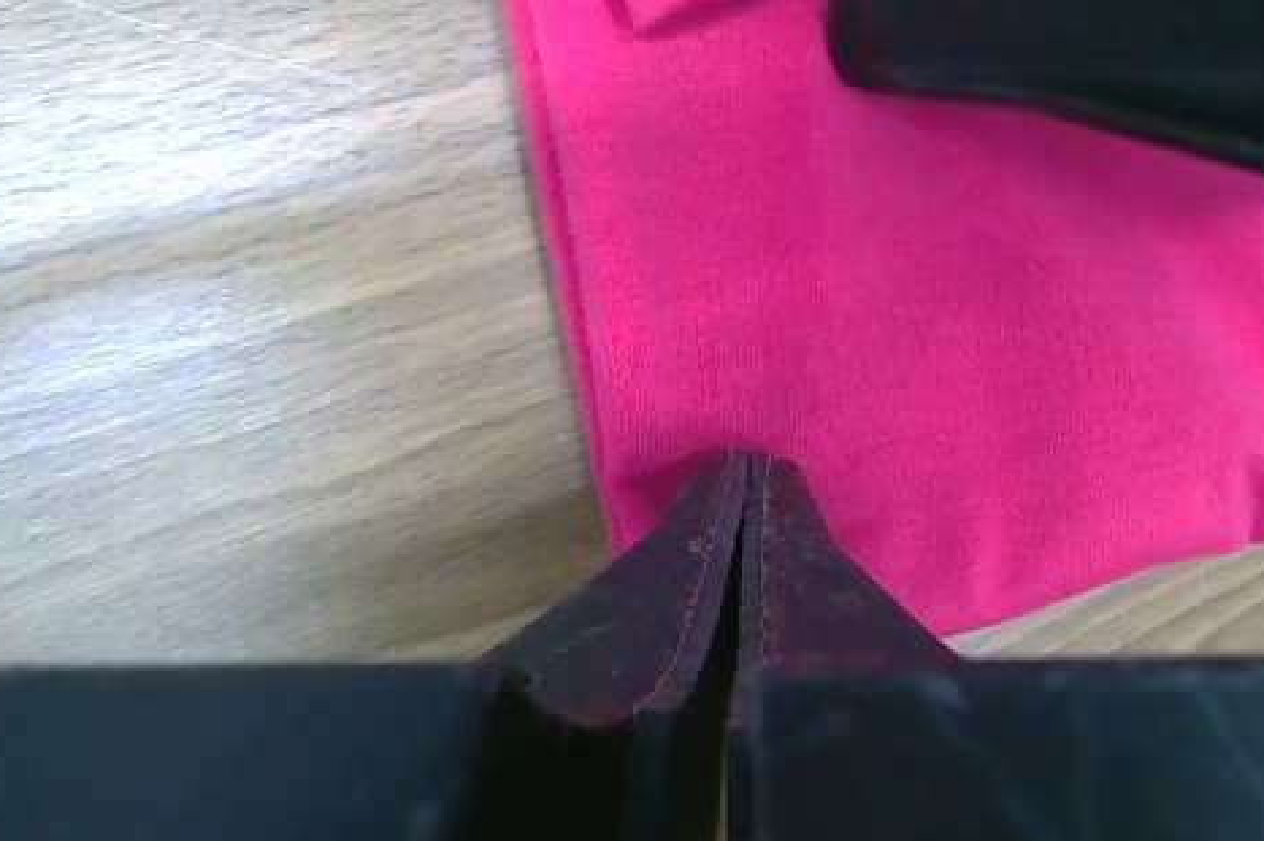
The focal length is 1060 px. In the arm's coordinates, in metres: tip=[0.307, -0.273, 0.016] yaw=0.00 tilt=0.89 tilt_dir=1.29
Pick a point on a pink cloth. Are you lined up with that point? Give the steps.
Pink cloth: pixel (1059, 358)
Going straight down, the gripper lands at: (747, 474)
Gap right in the picture: about 0.049 m
Gap up in the picture: about 0.016 m
Picture right, in the arm's axes = (cos(yaw), sin(yaw)) = (cos(0.00), sin(0.00)) = (1.000, 0.000)
Picture up, in the arm's axes = (-sin(yaw), cos(yaw)) = (0.000, 1.000)
Move = gap right * picture right + gap up * picture up = 0.049 * (1.000, 0.000) + 0.016 * (0.000, 1.000) = (0.049, 0.016) m
Goal = tip + move = (0.307, -0.273) + (0.049, 0.016) = (0.356, -0.257) m
Distance to move = sqrt(0.049^2 + 0.016^2) = 0.052 m
Lined up (within 0.02 m)? 0.052 >= 0.02, so no
